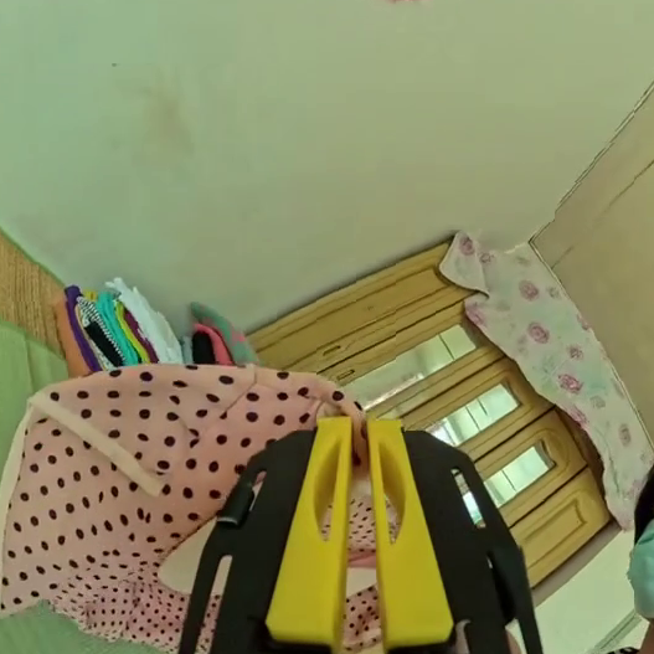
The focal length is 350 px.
The depth of pixel (223, 276) is 1.92 metres.
The range from the camera to pixel (621, 477) is 1.84 metres.
From the lens, pixel (324, 186) is about 1.75 metres away.
When pixel (192, 231) and pixel (415, 307) are compared by camera distance, the farther is pixel (415, 307).
The vector from pixel (223, 258) to pixel (223, 276) has a length of 0.14 metres.
Pixel (415, 307) and pixel (421, 181) are 0.93 metres apart.
